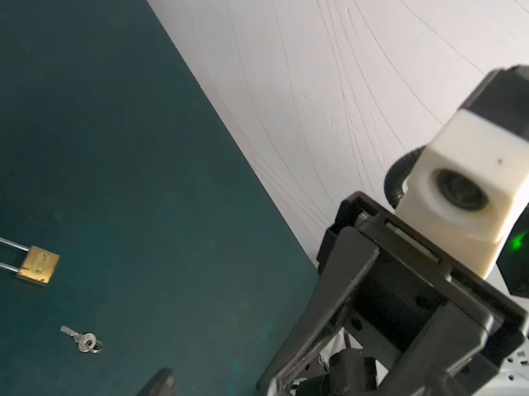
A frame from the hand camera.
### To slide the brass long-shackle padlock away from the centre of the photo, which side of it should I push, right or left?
right

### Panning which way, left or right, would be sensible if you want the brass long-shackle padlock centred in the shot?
left

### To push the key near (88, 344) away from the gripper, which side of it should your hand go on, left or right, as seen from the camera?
right

